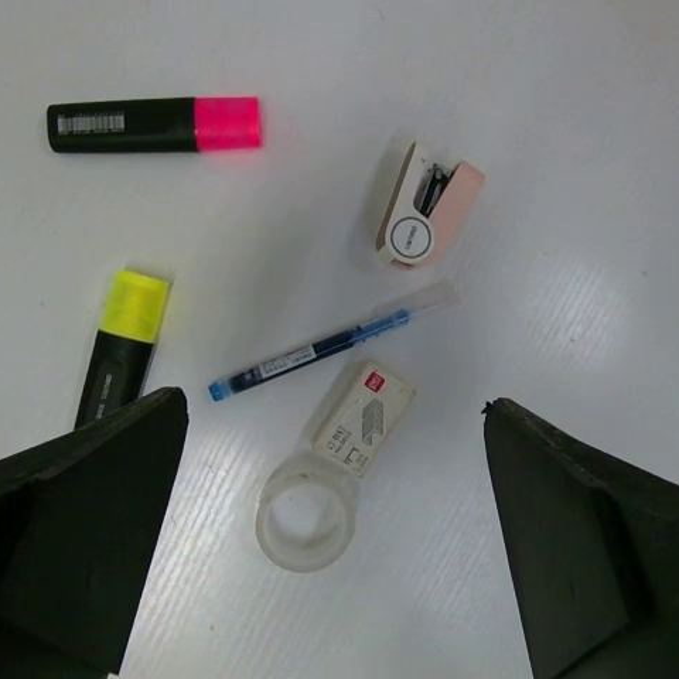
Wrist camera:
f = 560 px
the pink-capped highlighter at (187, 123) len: 104 mm
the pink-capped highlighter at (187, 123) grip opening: 25 mm
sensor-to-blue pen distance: 307 mm
